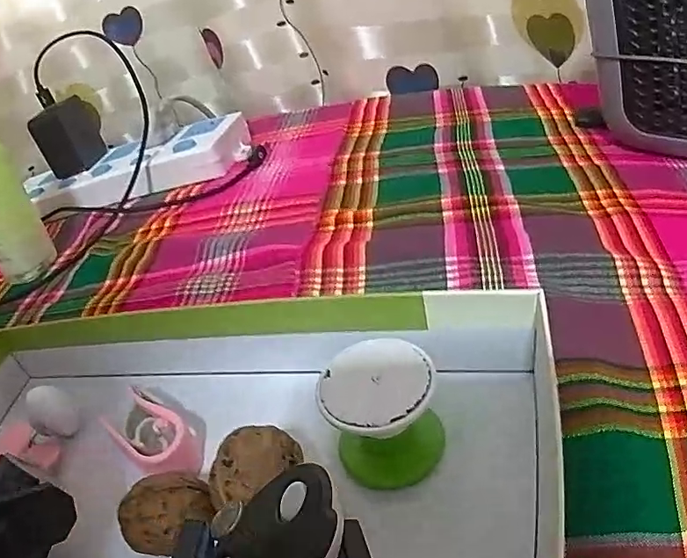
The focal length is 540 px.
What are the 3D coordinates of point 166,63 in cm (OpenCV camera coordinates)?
(-16.9, -22.9, 50.4)

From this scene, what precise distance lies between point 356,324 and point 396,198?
0.138 metres

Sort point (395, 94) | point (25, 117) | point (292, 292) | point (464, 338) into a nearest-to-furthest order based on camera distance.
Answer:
1. point (464, 338)
2. point (292, 292)
3. point (395, 94)
4. point (25, 117)

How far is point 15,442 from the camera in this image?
17.4 cm

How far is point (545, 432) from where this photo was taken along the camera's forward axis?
134 mm

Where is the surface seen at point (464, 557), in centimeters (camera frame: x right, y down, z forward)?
(3.5, 7.2, 12.9)

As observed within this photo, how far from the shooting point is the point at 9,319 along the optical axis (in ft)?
1.006

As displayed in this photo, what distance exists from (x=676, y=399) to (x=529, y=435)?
56 millimetres

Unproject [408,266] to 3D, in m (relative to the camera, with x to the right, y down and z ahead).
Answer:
(0.029, -0.006, 0.240)

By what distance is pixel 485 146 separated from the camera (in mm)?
335

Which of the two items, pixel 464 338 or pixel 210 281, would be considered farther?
pixel 210 281

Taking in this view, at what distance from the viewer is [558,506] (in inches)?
4.05

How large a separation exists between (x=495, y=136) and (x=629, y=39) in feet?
0.383

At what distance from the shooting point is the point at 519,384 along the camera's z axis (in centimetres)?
17.2

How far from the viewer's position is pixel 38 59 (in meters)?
0.502

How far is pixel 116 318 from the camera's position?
201 millimetres

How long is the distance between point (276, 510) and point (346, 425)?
0.038 meters

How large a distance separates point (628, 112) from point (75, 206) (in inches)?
16.20

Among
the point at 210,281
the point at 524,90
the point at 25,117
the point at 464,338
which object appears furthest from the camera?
the point at 25,117

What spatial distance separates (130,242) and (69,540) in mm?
221

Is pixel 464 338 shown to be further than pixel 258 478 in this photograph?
Yes

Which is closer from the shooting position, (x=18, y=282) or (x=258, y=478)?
(x=258, y=478)

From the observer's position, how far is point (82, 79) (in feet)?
1.721
